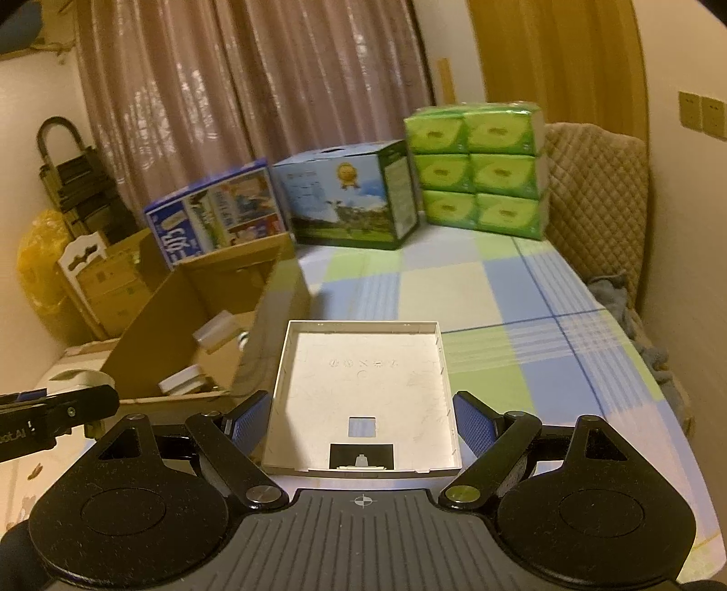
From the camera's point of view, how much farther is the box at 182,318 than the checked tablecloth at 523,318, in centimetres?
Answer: 8.6
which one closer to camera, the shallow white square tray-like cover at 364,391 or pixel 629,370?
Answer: shallow white square tray-like cover at 364,391
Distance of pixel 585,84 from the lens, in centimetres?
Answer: 55.5
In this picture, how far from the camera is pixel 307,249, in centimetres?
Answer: 75.9
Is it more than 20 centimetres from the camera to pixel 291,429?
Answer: no
